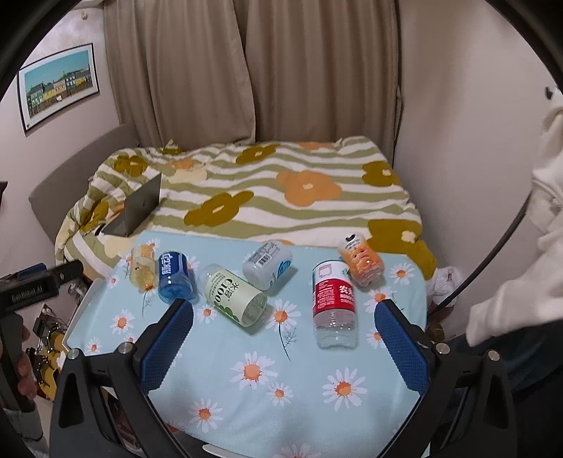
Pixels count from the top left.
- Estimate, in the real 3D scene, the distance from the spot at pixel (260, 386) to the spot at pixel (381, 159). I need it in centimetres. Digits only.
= 117.0
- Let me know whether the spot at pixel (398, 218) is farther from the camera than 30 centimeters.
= Yes.
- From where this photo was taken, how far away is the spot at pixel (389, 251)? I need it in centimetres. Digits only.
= 50.2
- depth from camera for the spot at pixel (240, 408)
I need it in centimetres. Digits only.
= 23.2
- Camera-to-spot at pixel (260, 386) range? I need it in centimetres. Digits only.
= 25.8
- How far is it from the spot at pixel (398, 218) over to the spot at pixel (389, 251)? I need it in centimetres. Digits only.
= 20.6
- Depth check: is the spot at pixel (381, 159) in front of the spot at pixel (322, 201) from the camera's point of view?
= No.
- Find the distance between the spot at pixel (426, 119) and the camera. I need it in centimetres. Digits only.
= 78.2
